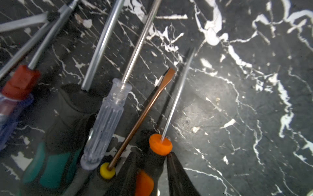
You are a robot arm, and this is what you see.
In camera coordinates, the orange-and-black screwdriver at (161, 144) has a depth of 8.8 centimeters.
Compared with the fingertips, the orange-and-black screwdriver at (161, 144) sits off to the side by 0.6 centimeters to the right.
